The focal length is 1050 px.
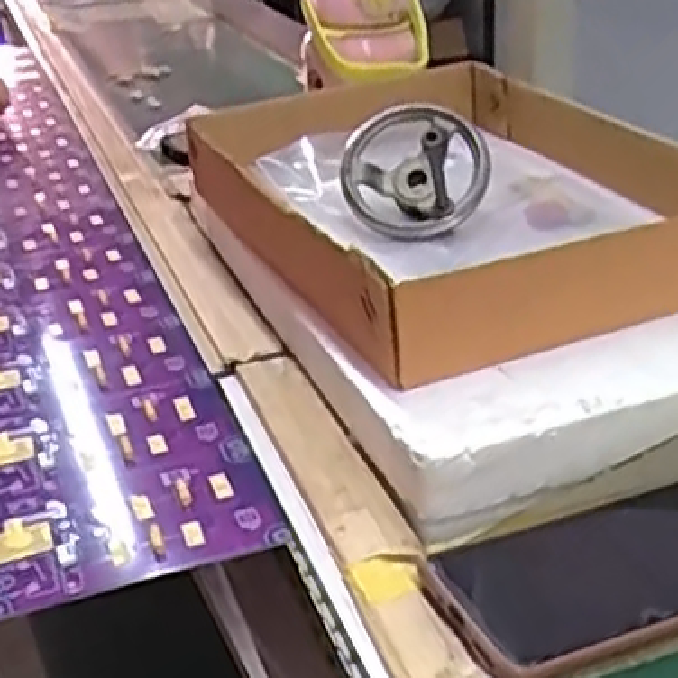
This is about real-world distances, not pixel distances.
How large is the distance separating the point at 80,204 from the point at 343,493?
57.6 cm

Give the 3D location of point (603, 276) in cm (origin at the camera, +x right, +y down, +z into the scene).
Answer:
(13.6, -3.2, 54.0)

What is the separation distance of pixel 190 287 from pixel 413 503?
1.041 ft

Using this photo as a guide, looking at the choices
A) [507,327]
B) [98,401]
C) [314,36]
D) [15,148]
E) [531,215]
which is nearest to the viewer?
[507,327]

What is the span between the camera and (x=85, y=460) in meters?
0.560

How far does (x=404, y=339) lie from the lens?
503 mm

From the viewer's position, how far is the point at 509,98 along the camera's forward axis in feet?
2.661

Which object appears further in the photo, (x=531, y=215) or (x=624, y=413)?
(x=531, y=215)

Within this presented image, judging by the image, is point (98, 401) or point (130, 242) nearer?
point (98, 401)

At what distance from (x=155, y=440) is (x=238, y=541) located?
0.348 feet

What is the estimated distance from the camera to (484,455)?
47.4 centimetres

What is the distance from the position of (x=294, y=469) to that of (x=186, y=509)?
0.184ft

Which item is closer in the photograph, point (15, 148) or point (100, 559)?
point (100, 559)

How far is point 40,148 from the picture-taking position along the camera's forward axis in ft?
3.848

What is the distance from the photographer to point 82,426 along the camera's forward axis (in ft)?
1.948

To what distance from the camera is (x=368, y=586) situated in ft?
1.419

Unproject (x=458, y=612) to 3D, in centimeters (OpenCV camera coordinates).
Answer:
(4.6, 10.5, 40.2)

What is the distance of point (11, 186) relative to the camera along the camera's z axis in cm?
103.9

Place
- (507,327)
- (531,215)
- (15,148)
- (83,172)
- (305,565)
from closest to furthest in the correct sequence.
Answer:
1. (305,565)
2. (507,327)
3. (531,215)
4. (83,172)
5. (15,148)

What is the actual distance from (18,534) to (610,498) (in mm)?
279

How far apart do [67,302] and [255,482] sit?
11.54 inches

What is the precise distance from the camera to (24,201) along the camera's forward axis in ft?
3.253

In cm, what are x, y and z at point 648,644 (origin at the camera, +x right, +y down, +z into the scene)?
(11.7, 11.5, 39.3)
